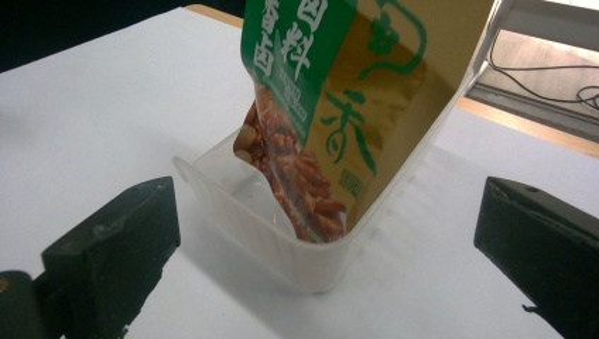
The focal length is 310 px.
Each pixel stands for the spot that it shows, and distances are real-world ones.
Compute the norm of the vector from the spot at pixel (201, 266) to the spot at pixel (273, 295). I'd say 0.063 m.
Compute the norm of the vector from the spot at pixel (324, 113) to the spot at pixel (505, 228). I'd say 0.100 m.
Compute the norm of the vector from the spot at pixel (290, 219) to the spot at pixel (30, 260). I'd say 0.213 m.
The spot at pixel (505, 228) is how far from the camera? That's 0.077 m.
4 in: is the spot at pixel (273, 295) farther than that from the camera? yes
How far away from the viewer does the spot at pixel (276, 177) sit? About 0.251 m from the camera.
